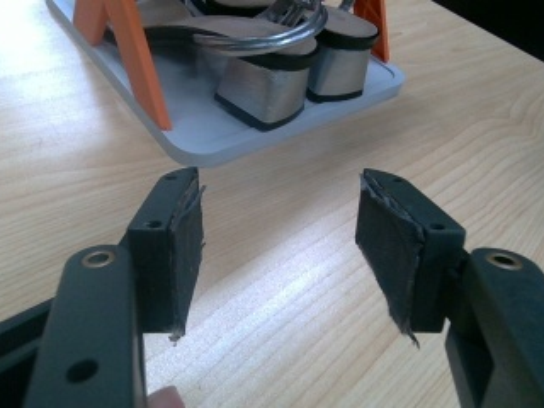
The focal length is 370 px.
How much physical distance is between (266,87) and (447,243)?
0.18 metres

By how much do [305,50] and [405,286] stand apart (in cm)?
18.0

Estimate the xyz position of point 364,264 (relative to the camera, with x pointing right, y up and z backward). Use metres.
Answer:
(0.053, -0.034, -0.212)

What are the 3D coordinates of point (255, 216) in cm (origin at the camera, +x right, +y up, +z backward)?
(-1.0, -0.8, -21.7)

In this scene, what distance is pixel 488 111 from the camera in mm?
364

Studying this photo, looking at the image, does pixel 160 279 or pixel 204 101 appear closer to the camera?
pixel 160 279

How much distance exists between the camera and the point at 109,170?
21.4 centimetres

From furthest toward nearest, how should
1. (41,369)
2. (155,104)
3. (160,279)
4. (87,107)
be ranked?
(87,107) → (155,104) → (160,279) → (41,369)

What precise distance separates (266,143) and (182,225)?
0.589ft

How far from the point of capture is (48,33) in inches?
11.41

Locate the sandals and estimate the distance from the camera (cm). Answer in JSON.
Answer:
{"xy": [271, 58], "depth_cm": 21.9}

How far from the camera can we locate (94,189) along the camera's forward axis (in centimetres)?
20.3

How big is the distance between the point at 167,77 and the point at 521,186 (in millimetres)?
285

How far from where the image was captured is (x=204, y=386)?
15.3 centimetres

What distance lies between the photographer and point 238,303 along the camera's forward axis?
0.18 metres

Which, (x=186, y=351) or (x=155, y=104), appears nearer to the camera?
(x=186, y=351)

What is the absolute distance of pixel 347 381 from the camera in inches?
6.59

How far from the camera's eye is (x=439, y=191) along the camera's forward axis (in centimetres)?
26.9
